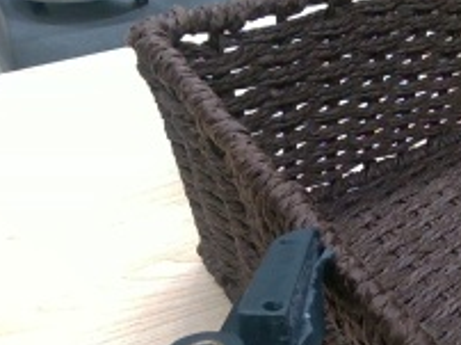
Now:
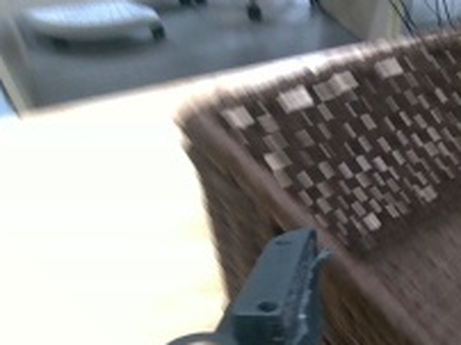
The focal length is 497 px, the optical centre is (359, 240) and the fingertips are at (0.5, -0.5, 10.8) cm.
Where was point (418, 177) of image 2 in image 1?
[406, 126]
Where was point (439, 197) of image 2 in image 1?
[428, 144]
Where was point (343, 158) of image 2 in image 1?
[324, 101]
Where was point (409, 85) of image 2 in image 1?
[396, 24]
